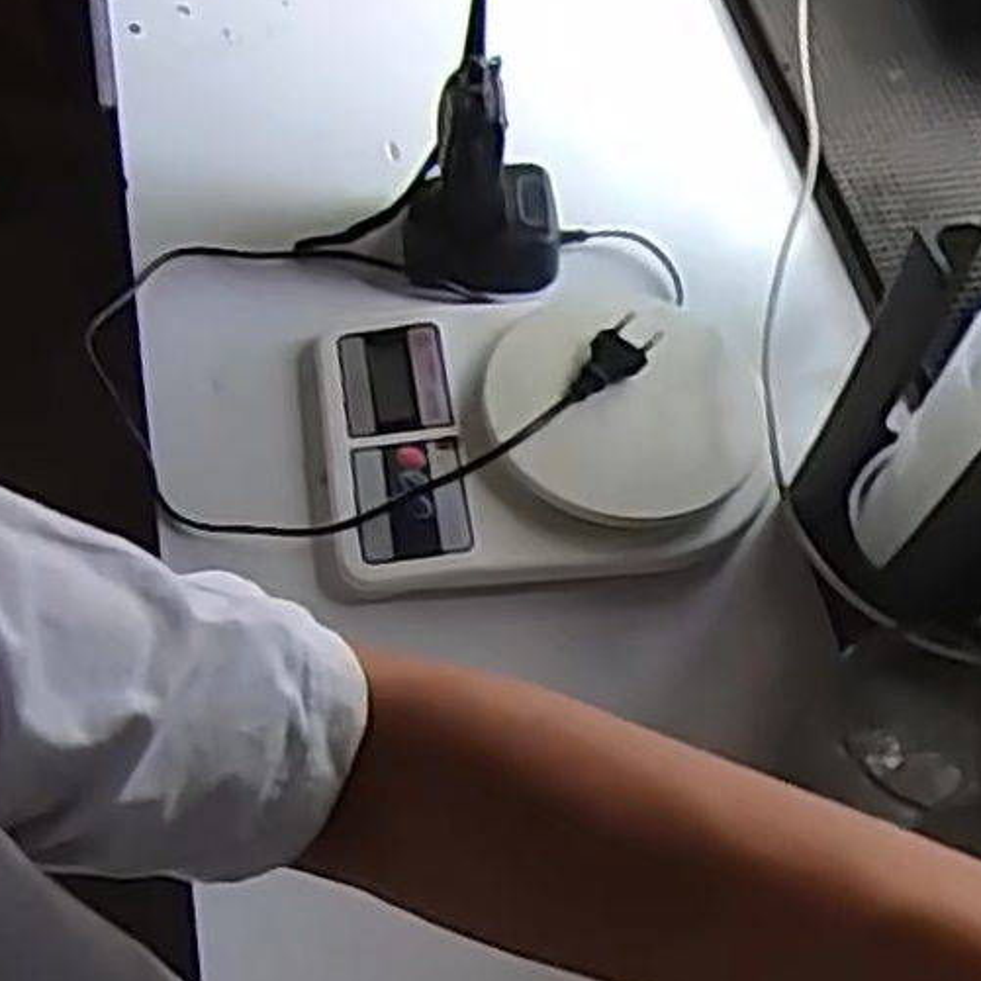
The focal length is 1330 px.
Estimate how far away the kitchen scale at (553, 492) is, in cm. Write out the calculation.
Endpoints: (321, 462), (763, 423)
Physical size: about 22.7 cm
Size in pixels = sqrt((763 - 321)^2 + (462 - 423)^2) = 444 px
Distance = focal length * physical size / size in pixels = 1330 * 22.7 / 444 = 68.0 cm
